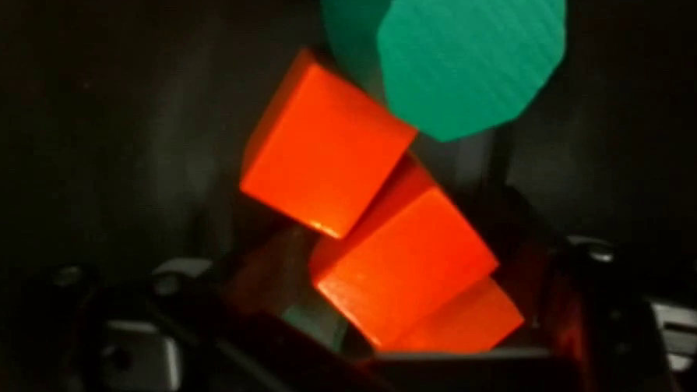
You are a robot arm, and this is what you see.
Question: I'd like the distance from the camera to point (515, 134).
Answer: 0.164 m.

Question: Estimate how far point (2, 11) lies from point (20, 195) in the physical scene.
Answer: 0.036 m.

Question: Distance of point (2, 11) from the lens?
Answer: 0.090 m.

